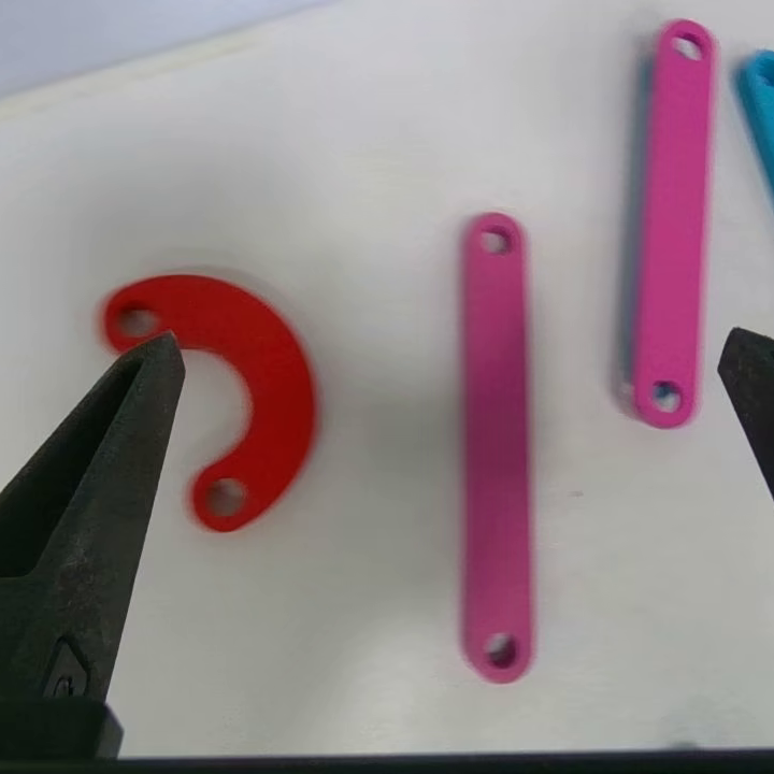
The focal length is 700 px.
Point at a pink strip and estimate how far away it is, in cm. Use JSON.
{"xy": [496, 431], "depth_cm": 19.0}
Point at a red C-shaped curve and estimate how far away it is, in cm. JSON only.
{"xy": [251, 375], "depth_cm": 18.3}
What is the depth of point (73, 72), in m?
0.190
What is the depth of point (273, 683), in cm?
17.4
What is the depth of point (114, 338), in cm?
17.6
